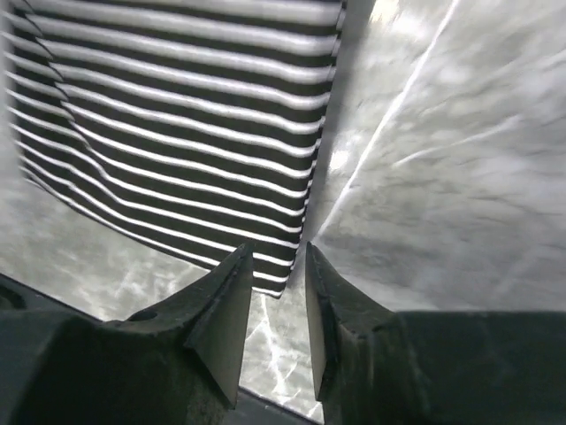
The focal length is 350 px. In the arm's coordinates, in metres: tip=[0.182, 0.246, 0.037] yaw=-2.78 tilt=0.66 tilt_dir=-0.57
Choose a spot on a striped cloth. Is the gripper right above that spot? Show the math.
Striped cloth: at (168, 117)
Spot straight below the gripper: (298, 235)
Offset right in the picture ≈ -0.066 m
Offset up in the picture ≈ 0.054 m
Picture right, in the arm's axes = (cos(yaw), sin(yaw)) = (cos(-2.78), sin(-2.78)) = (-0.935, -0.354)
Picture up, in the arm's axes = (-sin(yaw), cos(yaw)) = (0.354, -0.935)
Move = offset right · picture right + offset up · picture up = -0.066 · (-0.935, -0.354) + 0.054 · (0.354, -0.935) = (0.081, -0.027) m
Target = tip + move = (0.182, 0.246) + (0.081, -0.027) = (0.263, 0.219) m
Length of the move = √(0.081² + (-0.027)²) = 0.085 m
Lined up (within 0.02 m)? 0.085 ≥ 0.02, so no
